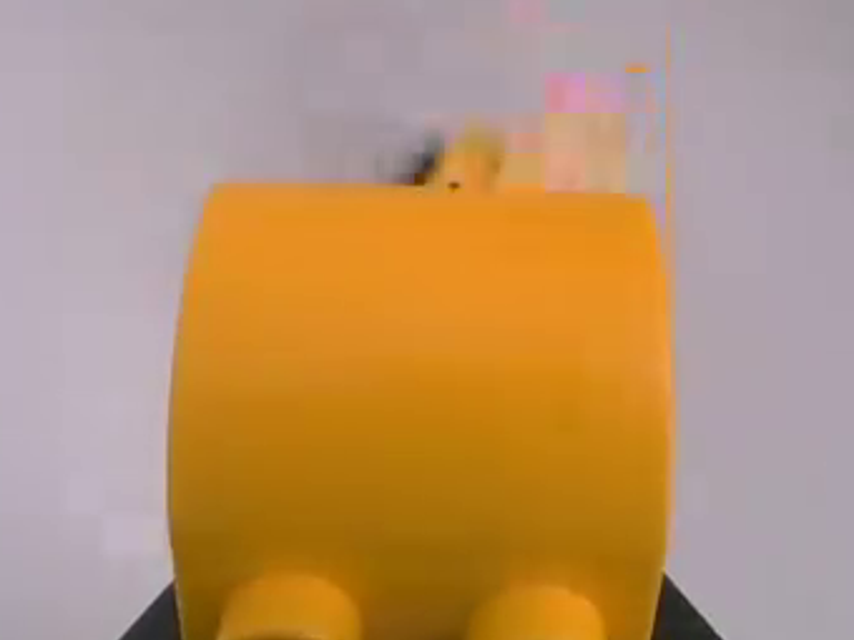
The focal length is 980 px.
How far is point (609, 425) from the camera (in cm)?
6.6
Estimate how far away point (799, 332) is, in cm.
27.5
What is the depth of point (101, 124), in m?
0.223
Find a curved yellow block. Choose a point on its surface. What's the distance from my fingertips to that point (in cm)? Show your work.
Where the fingertips would meet: at (410, 598), depth ≈ 9.5 cm
Curved yellow block: at (423, 412), depth ≈ 6.6 cm
Ahead = object depth − fingertip depth = 6.6 − 9.5 = -2.9 cm
Right of the fingertips ≈ 0.1 cm
Down from the fingertips ≈ -2.3 cm
Total distance = √(ahead² + right² + down²) = √((-2.9)² + 0.1² + (-2.3)²) = 3.7 cm
